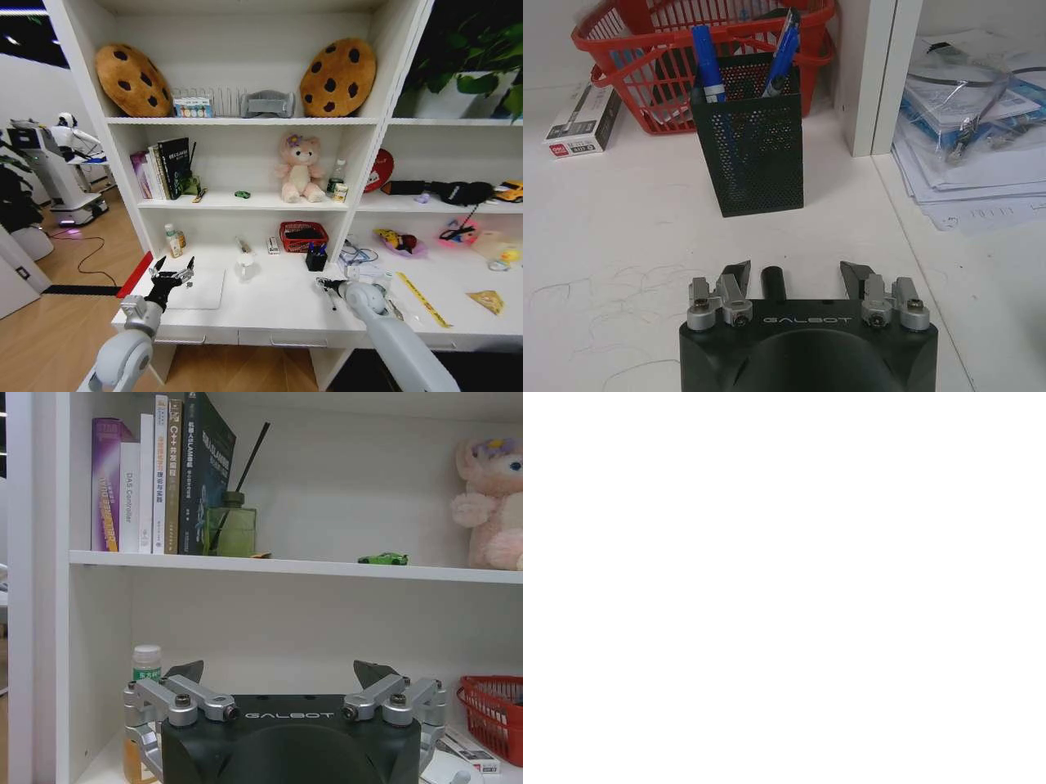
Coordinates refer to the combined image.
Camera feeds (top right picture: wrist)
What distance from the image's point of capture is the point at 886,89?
26.9 centimetres

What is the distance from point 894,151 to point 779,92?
0.162 m

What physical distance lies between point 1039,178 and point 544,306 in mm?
409

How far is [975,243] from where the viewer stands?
0.243m

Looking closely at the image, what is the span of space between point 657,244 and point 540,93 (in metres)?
0.380

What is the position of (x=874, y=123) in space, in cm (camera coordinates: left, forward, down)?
(-8.7, 29.3, -6.8)

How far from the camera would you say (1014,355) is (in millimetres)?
190

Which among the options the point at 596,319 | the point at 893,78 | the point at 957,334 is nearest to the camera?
the point at 957,334

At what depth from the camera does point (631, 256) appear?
259 mm

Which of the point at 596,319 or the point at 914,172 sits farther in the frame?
the point at 914,172

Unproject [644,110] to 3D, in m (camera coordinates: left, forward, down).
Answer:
(0.145, 0.341, -0.094)

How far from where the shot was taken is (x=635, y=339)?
213 mm

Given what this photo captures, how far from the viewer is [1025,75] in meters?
0.354

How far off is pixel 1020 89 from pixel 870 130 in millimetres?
179

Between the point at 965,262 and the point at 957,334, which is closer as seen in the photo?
the point at 957,334

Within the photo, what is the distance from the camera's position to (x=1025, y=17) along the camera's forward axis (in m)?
0.469

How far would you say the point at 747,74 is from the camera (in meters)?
0.261
